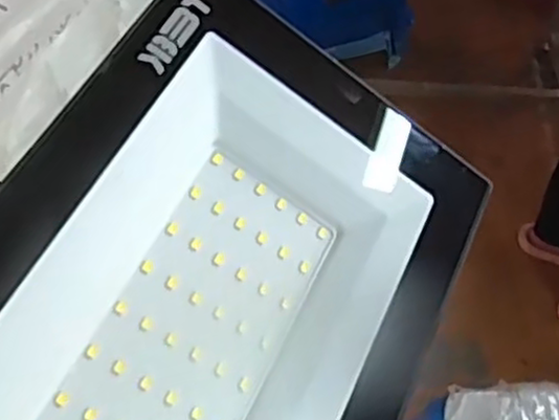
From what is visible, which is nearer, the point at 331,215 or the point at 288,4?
the point at 331,215

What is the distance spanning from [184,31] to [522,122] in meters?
1.907

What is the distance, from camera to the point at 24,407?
20.2 centimetres

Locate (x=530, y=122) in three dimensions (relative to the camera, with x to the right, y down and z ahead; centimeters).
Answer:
(69.2, -24.0, 199.4)

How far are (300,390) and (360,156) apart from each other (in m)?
0.074

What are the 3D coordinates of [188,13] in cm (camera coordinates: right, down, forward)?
(-2.8, -6.1, 22.9)

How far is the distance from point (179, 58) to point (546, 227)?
157.3 cm

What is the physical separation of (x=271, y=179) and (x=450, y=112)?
5.746 ft

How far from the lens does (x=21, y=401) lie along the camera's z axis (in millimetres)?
202

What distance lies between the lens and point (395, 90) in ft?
5.871

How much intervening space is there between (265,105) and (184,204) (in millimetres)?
40

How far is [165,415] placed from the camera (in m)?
0.218

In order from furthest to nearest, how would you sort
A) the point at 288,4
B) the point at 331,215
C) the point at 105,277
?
1. the point at 288,4
2. the point at 331,215
3. the point at 105,277

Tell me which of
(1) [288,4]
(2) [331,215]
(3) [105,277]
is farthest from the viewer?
(1) [288,4]

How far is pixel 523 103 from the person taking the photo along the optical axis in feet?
6.568

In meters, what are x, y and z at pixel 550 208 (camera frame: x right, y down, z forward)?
(0.603, -0.001, 1.631)

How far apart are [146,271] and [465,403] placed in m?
0.837

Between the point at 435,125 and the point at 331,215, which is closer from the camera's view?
the point at 331,215

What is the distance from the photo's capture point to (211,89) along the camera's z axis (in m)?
0.232

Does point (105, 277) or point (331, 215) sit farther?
point (331, 215)

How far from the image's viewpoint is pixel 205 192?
0.767 ft

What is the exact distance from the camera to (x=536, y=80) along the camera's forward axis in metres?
2.067

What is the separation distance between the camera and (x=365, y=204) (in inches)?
9.83
